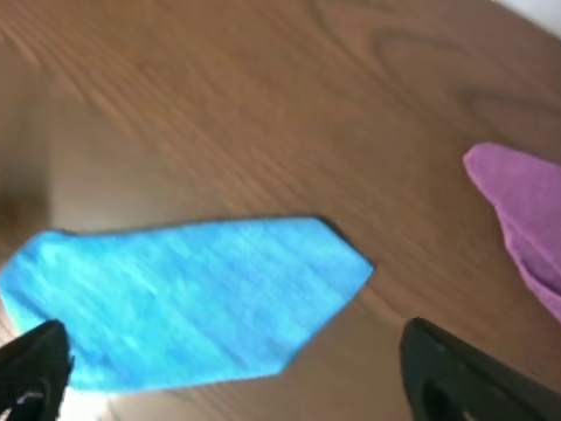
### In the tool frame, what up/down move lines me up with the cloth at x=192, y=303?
down by 185 mm

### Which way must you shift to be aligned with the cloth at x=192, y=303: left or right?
left

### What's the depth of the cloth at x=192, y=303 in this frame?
400 mm

